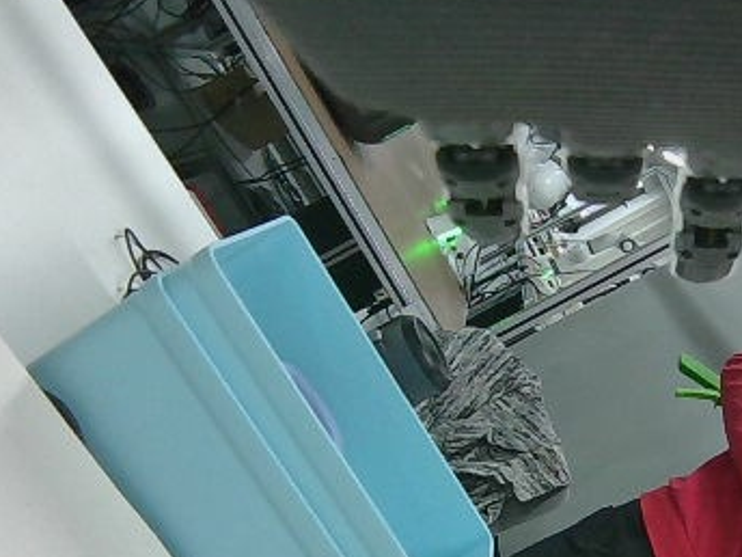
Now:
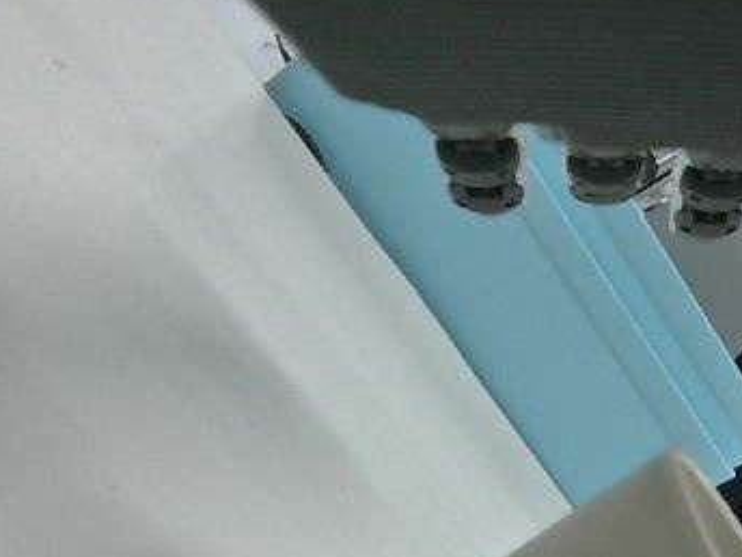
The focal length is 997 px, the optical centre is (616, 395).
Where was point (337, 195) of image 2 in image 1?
[88, 460]
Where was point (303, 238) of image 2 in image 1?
[23, 527]
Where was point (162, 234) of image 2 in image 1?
out of view
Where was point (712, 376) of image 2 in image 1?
out of view
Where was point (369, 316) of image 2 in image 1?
out of view
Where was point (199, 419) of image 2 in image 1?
out of view
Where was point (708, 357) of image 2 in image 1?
out of view
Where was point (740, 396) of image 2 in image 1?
out of view
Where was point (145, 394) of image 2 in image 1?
out of view
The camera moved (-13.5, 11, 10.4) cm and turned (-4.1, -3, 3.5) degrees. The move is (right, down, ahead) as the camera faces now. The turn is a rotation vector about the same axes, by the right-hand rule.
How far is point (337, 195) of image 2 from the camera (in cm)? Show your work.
In image 1: (88, 460)
Lens distortion: small
Corrected for the turn = (88, 460) rotated by (4.1, 3, -3.5) degrees = (157, 417)
Disparity in y = 417 − 195 = 222 px
Pixels from centre = 417 − 395 = 22 px
Depth = (focal length × move down − pixels from centre × move ahead) ÷ disparity = (997 × 11 − 22 × 10.4) ÷ 222 = (10967 − 228.8) ÷ 222 = 10738.2 ÷ 222 = 48.4 cm
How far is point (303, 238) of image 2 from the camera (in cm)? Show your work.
In image 1: (23, 527)
Lens distortion: small
Corrected for the turn = (23, 527) rotated by (4.1, 3, -3.5) degrees = (102, 485)
Disparity in y = 485 − 238 = 247 px
Pixels from centre = 485 − 395 = 90 px
Depth = (focal length × move down − pixels from centre × move ahead) ÷ disparity = (997 × 11 − 90 × 10.4) ÷ 247 = (10967 − 936) ÷ 247 = 10031 ÷ 247 = 40.6 cm
